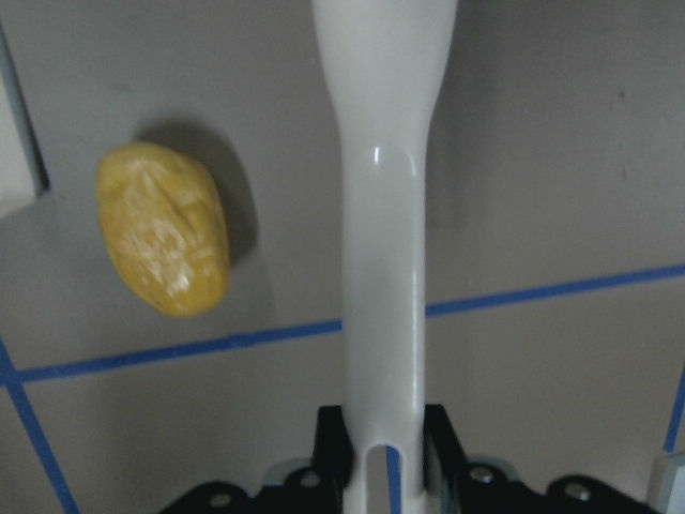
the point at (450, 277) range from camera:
328 mm
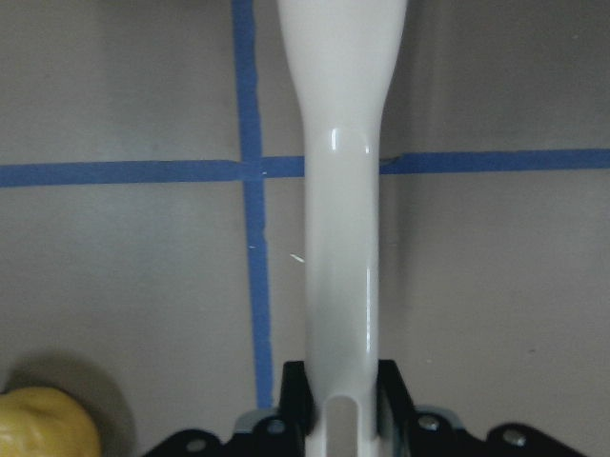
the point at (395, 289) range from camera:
232 mm
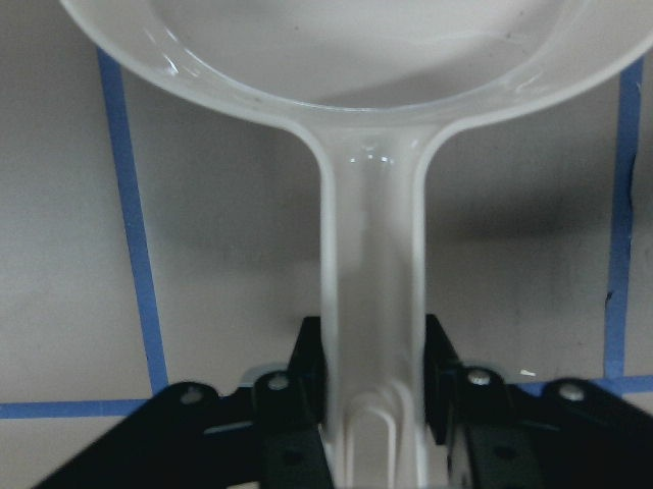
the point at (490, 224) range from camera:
227 mm
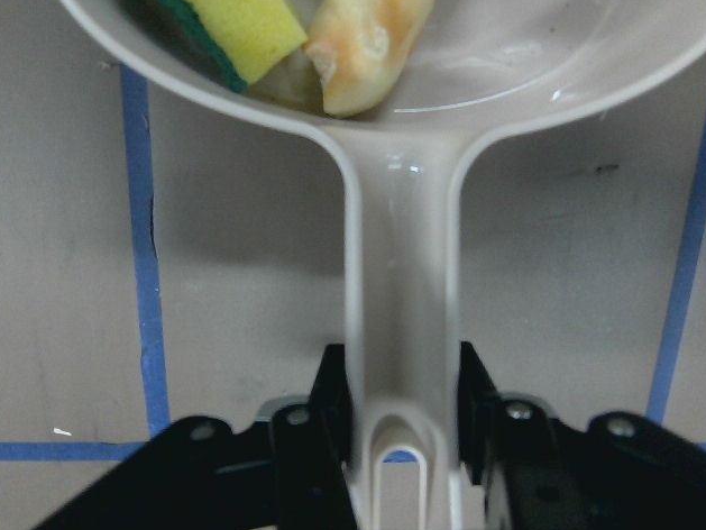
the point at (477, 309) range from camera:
228 mm
